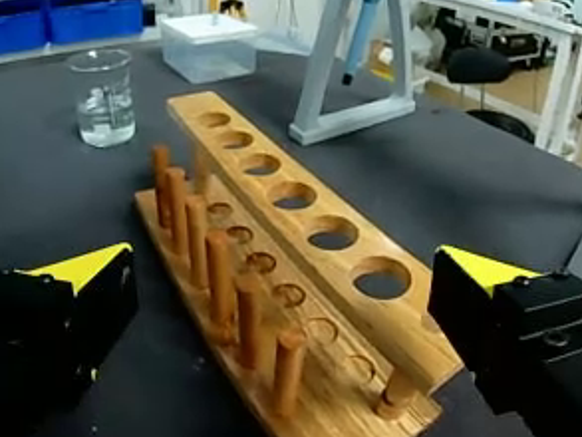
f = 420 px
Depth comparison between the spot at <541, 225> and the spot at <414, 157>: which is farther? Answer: the spot at <414, 157>
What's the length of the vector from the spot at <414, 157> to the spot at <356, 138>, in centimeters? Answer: 6 centimeters
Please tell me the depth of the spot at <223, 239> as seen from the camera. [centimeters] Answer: 18 centimeters
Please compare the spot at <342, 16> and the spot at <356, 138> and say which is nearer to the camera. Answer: the spot at <342, 16>
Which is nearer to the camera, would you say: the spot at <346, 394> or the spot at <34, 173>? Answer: the spot at <346, 394>
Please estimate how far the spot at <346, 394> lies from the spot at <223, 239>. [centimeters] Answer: 9 centimeters
